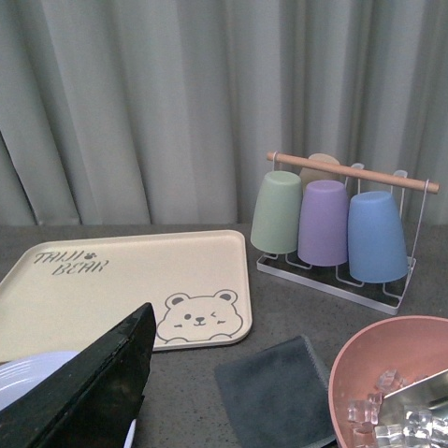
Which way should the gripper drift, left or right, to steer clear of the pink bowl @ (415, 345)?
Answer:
Left
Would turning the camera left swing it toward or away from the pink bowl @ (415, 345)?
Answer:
Away from
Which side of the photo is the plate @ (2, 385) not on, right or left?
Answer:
Right
